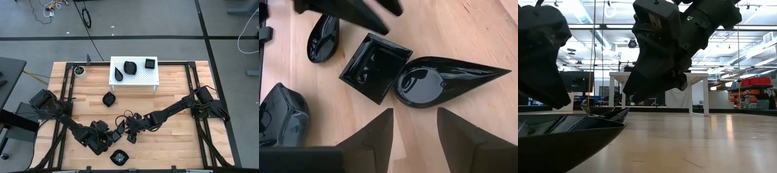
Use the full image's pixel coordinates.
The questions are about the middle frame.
Q1. fingertips to the lobed plate at (278, 115) under 0.3 m?
A1. Yes.

Q2. I want to touch the square plate at (375, 67). How should I move, in my own frame? No need to be exact.
A2. Left by 0.04 m, up by 0.02 m, forward by 0.07 m.

Q3. As the gripper's camera sees it, which way, up or down, to aim at the oval plate at (322, 39)?
A3. Up.

Q4. Looking at the image, is the oval plate at (322, 39) situated on the gripper's left or right?
A4. Left.

Q5. Along the line the hand is pointing, how far ahead of the fingertips does the teardrop plate at (442, 82) lie? No need to be exact.
A5. 0.04 m.

Q6. In the wrist camera image, does the gripper need to move up or down to point straight at the teardrop plate at (442, 82)?
A6. Up.

Q7. Along the approach direction, how far must the gripper still advance to reach the oval plate at (322, 39)? No need to be exact.
A7. 0.12 m.

